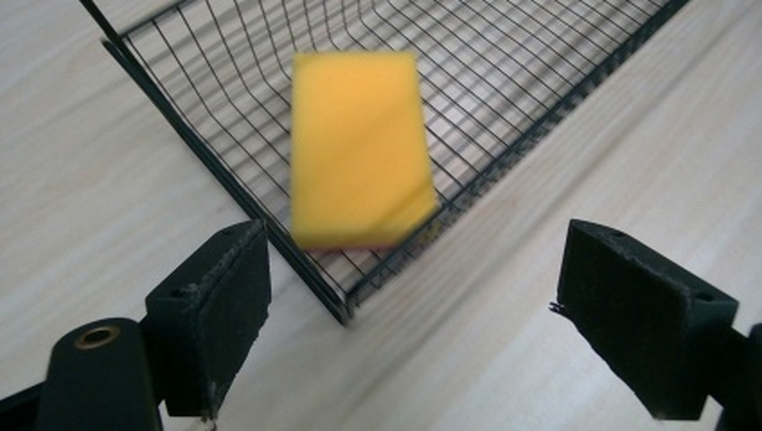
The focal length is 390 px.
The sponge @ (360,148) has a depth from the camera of 194 mm.
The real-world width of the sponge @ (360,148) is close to 67 mm.
